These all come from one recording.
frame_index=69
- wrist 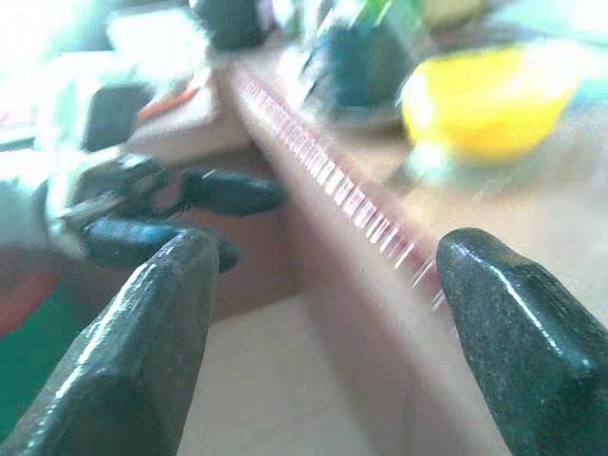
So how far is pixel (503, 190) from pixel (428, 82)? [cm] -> Somewhere around 9.5cm.
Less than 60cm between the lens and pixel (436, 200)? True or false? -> true
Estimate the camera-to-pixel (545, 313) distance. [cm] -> Maybe 6.1cm.
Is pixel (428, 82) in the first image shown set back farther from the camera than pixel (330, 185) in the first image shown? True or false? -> false
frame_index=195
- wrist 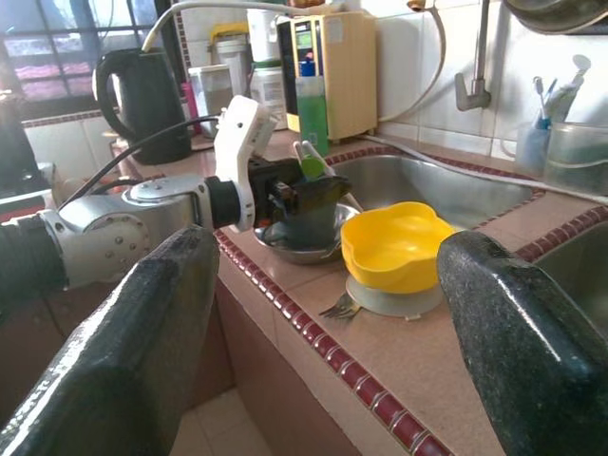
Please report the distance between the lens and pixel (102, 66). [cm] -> The camera is 81.4cm from pixel (102, 66).
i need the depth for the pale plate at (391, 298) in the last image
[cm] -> Somewhere near 34.6cm.
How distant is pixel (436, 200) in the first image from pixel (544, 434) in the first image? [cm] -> Roughly 21.0cm.
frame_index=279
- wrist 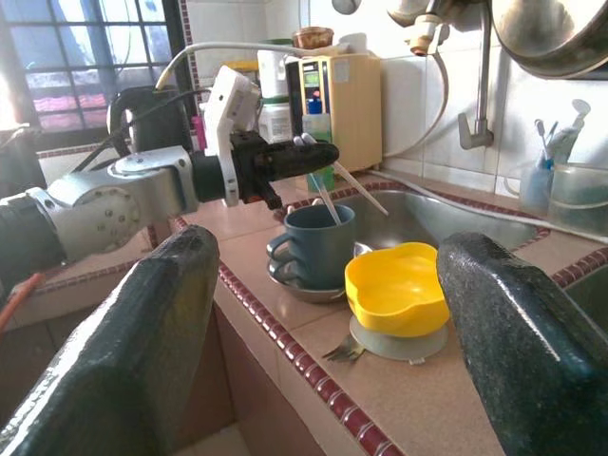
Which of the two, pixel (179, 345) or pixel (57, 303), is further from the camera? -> That would be pixel (57, 303).
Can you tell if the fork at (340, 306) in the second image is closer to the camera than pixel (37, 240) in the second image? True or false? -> false
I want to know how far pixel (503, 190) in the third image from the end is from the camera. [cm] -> Approximately 25.9cm.
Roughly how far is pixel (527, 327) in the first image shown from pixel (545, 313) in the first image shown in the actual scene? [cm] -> Roughly 0.4cm in a straight line.
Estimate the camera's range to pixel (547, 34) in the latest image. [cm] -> Somewhere near 55.2cm.
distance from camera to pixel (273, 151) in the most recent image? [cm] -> Roughly 34.8cm.
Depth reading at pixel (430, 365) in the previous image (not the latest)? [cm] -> Roughly 30.0cm.
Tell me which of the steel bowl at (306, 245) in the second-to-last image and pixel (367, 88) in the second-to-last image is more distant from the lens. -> Pixel (367, 88) in the second-to-last image, I'd say.
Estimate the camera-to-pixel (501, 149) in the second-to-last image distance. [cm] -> 74.3cm.
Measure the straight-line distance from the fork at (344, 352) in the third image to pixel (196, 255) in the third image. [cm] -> Estimated: 31.2cm.
